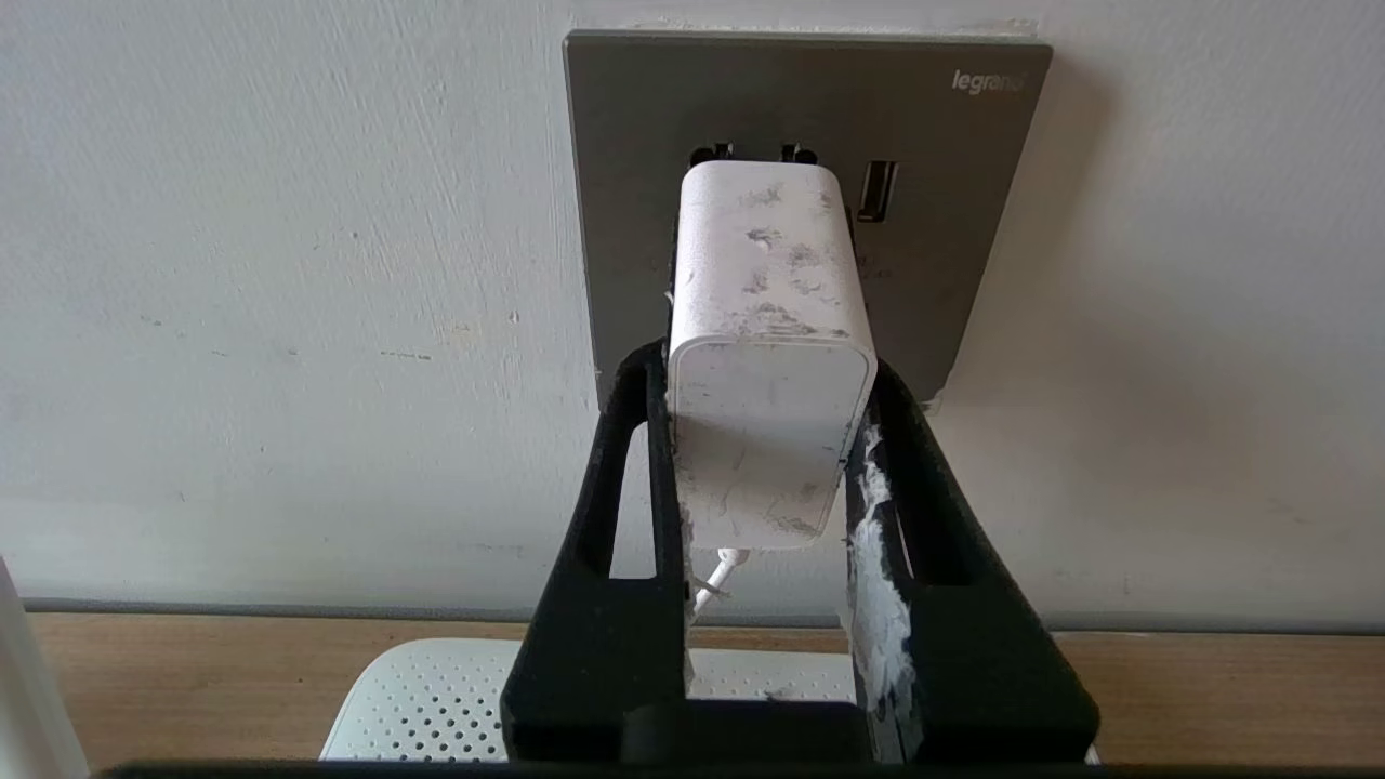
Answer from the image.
Question: Could you work out how the small white cube-shaped adapter located at (772, 350) must move to reach the socket plate located at (868, 98), in terms of the camera's left/right, up/down and forward/back? I need it in cm.
Answer: Right by 2.4 cm, up by 5.3 cm and forward by 3.7 cm

Question: Is the width of the small white cube-shaped adapter small enough for fingers that open to 2 cm? True or false?
Answer: False

